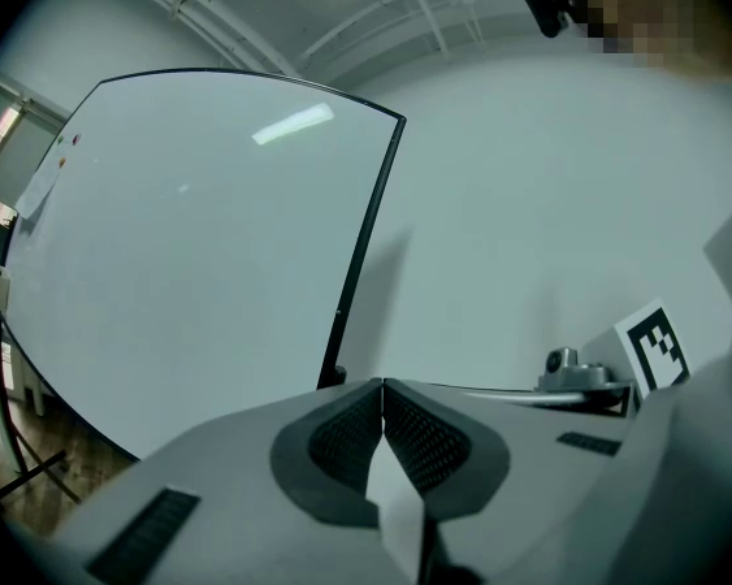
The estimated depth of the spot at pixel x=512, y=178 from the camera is 464 mm.
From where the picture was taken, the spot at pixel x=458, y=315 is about 483 mm away.
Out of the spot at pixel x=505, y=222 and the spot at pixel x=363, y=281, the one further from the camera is the spot at pixel x=363, y=281.
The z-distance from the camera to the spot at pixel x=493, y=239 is 470 mm.
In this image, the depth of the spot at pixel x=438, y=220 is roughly 574 mm.
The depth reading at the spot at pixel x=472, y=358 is 440 mm.
